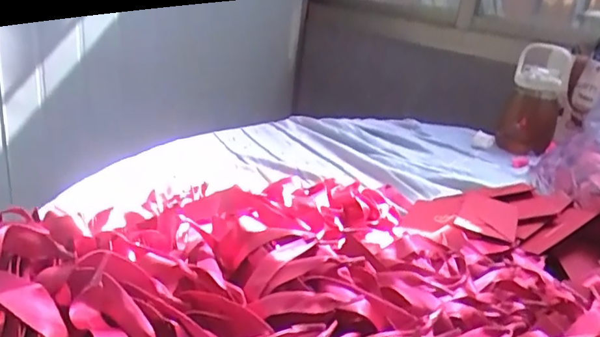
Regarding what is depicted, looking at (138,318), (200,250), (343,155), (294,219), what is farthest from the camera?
(343,155)

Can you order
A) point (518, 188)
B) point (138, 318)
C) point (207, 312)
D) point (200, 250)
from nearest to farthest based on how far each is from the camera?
point (138, 318), point (207, 312), point (200, 250), point (518, 188)

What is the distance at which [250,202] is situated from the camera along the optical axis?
20.64 inches

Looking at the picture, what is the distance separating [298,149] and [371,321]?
711mm

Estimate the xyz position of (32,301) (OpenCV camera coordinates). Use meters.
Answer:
(-0.145, 0.072, 0.275)

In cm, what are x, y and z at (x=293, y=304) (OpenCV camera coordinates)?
(-0.4, 8.8, 32.7)

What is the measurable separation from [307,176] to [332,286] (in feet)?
1.862

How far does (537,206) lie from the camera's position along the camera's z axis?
0.728 m

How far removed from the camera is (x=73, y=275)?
310 millimetres

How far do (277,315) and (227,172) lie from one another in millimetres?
689

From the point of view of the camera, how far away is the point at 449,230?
1.873 feet

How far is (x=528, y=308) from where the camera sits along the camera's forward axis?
447mm

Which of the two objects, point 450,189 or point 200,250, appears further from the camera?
point 450,189

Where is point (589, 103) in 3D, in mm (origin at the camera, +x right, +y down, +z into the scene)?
(704, -157, 1231)

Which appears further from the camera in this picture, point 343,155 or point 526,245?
point 343,155

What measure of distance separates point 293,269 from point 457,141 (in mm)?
963

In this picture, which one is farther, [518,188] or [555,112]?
[555,112]

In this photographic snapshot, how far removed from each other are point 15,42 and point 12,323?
1.077 meters

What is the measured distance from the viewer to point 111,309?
30.6cm

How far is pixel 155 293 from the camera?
327mm

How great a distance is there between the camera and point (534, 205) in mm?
732

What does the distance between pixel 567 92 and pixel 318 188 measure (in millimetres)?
884

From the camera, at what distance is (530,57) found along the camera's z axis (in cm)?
127.3
